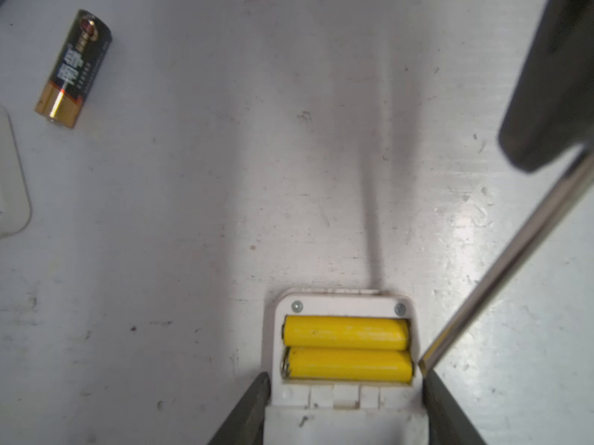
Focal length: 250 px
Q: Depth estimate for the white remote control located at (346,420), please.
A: 7.5 centimetres or so.
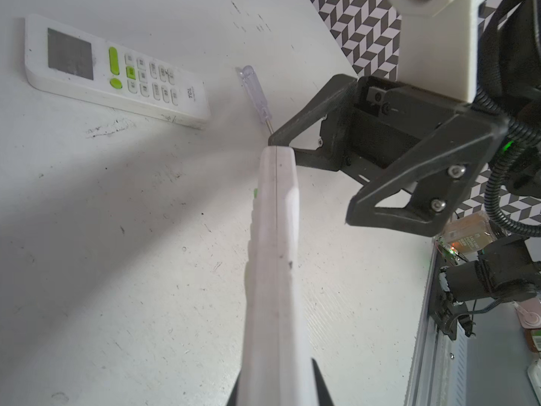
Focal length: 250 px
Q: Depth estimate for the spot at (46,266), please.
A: 15.4 centimetres or so.
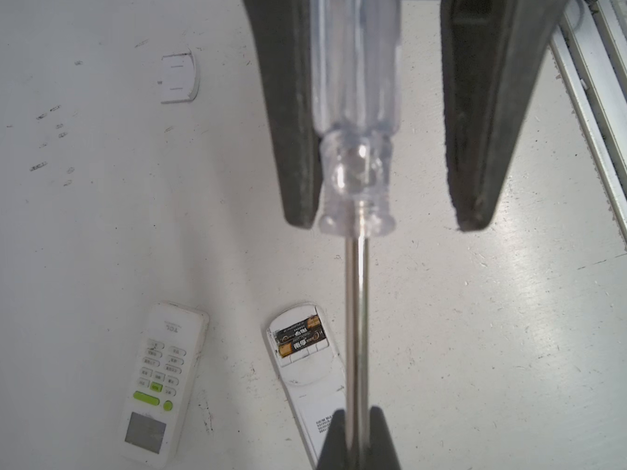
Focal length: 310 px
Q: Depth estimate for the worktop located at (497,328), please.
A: 26.6 centimetres or so.
